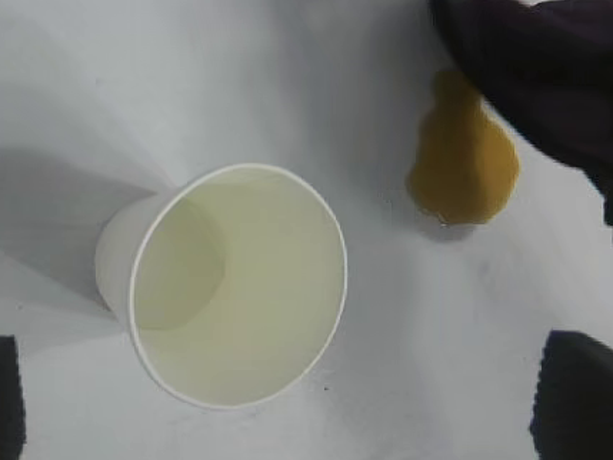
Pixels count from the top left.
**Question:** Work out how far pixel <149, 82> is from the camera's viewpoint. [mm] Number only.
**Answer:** 263

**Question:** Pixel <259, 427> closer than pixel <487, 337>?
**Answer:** yes

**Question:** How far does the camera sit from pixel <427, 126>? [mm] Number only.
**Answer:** 325

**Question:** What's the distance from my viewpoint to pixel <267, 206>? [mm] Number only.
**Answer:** 247

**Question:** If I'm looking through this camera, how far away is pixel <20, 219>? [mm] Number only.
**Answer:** 244

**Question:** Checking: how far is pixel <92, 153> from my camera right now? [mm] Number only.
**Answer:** 254

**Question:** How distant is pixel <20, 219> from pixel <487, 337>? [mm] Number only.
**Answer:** 216

